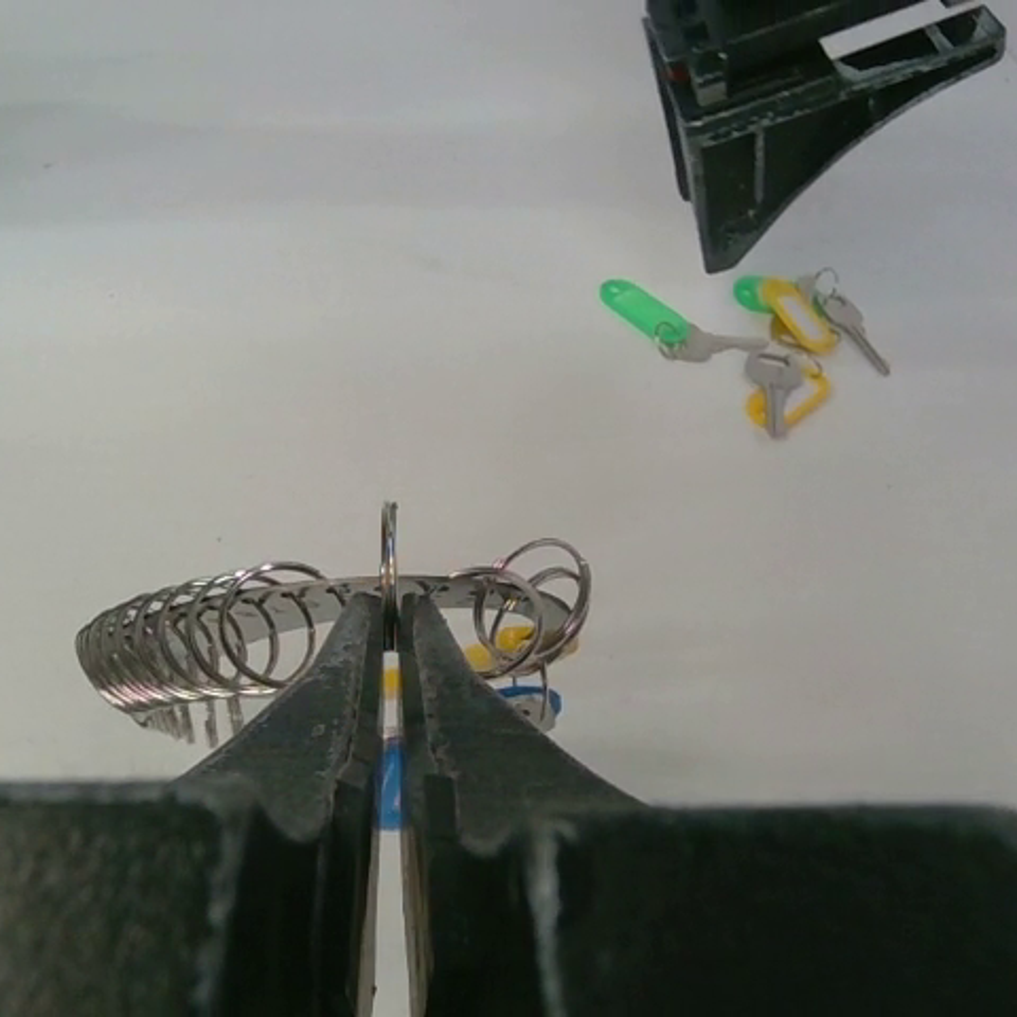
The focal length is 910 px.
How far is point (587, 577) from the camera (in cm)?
32.6
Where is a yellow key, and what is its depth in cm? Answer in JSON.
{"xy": [801, 323], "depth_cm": 44.0}
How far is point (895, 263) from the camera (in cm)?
48.7
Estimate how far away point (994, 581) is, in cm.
37.2
